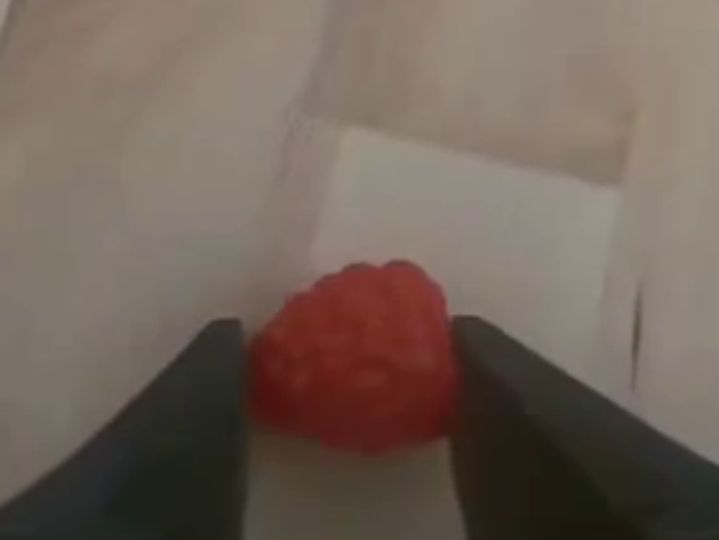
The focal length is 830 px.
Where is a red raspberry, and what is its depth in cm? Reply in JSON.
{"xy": [354, 333], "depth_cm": 9.5}
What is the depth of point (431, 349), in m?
0.096
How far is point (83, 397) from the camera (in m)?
0.109
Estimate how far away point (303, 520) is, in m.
0.105
